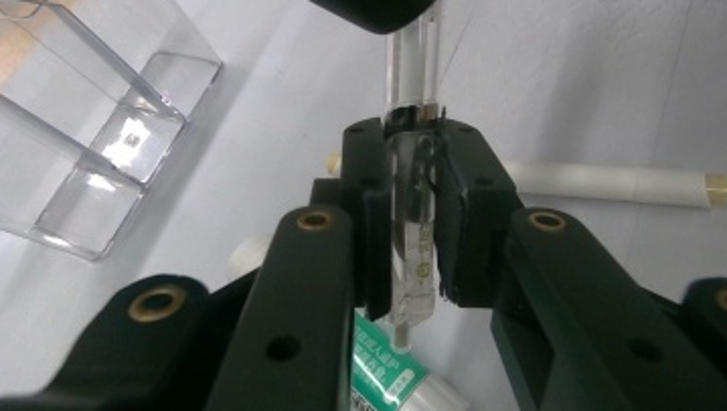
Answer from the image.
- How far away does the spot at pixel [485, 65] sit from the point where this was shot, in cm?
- 20.2 cm.
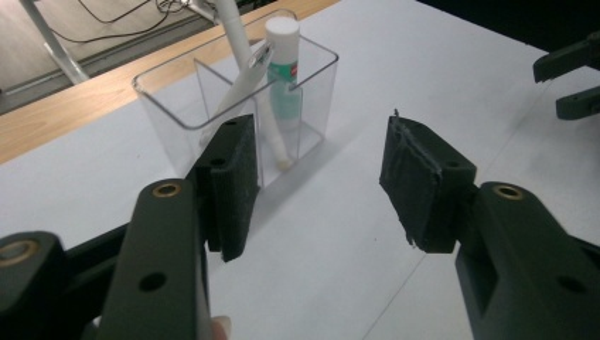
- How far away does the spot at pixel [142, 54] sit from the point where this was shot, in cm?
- 144.4 cm.
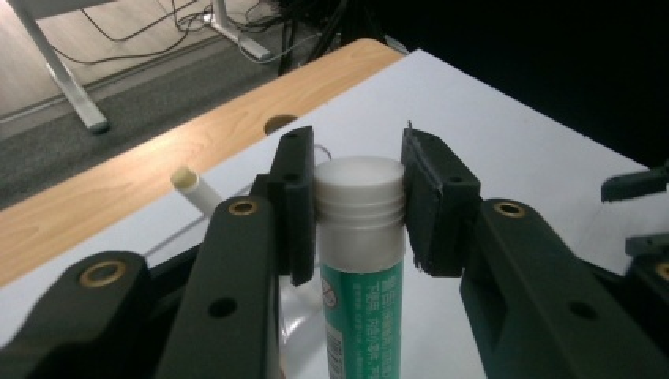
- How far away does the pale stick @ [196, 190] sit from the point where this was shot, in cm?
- 16.6 cm.
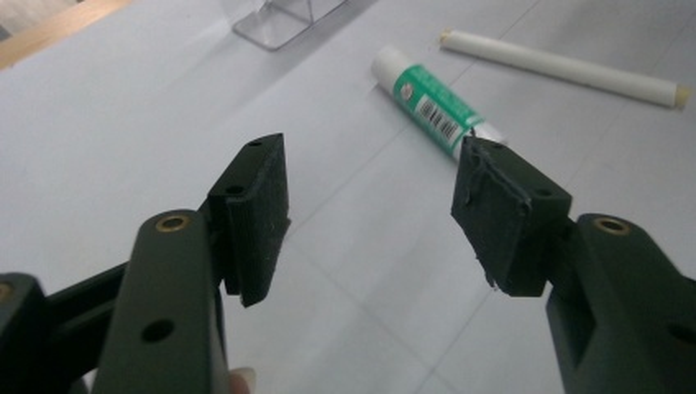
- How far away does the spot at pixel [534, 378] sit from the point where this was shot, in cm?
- 14.2 cm.
